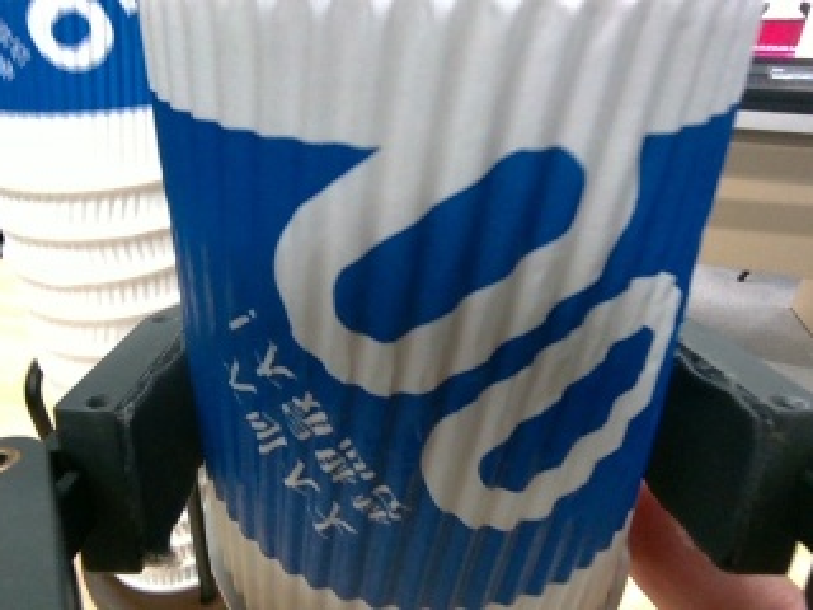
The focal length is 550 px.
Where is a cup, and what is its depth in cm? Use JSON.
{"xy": [440, 316], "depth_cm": 5.0}
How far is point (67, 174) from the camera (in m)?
0.168
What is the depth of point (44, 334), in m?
0.202
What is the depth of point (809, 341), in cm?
173.3
